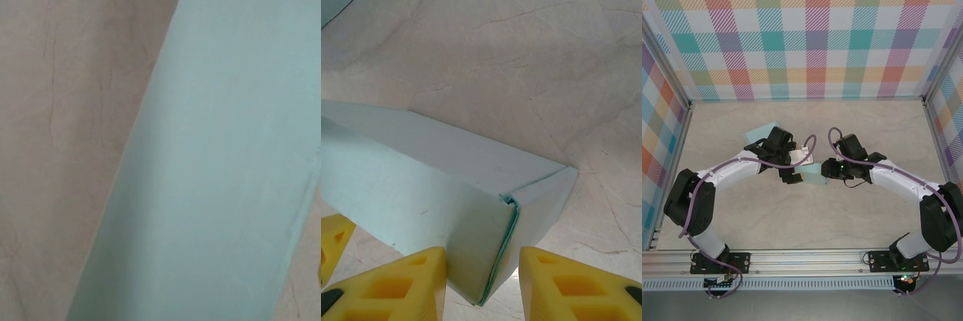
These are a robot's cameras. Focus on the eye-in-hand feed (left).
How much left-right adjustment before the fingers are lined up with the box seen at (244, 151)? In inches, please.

right by 0.8

